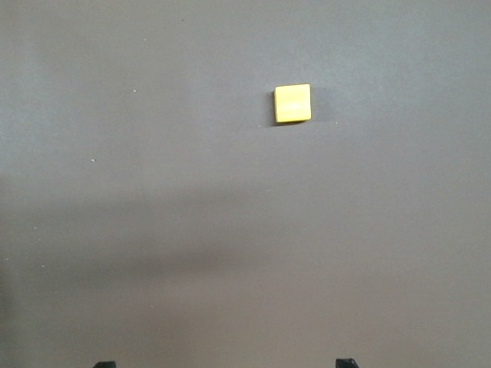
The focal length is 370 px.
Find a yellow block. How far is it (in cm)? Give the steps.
Pixel: (292, 99)
Endpoints: (291, 85), (294, 121)
Size in the image = sqrt((294 - 291)^2 + (121 - 85)^2) = 36 px
Real size: about 5.1 cm
Distance from the camera = focal length * real size / size in the image = 370 * 5.1 / 36 = 52.4 cm
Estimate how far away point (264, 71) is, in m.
0.565
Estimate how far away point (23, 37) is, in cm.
56.2
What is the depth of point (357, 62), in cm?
55.7
